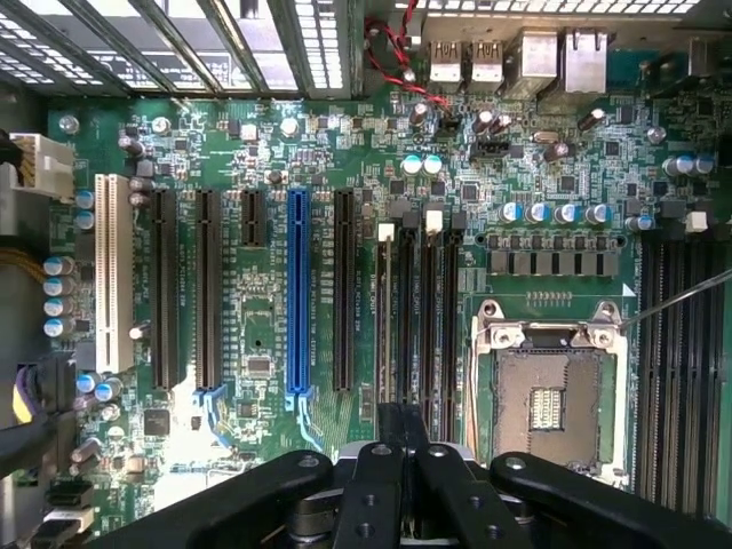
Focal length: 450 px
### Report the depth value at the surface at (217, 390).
approximately 204 millimeters

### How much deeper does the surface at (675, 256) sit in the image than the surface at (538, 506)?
approximately 111 millimeters

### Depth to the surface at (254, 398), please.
approximately 210 millimeters

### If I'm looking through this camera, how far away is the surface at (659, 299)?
approximately 208 millimeters

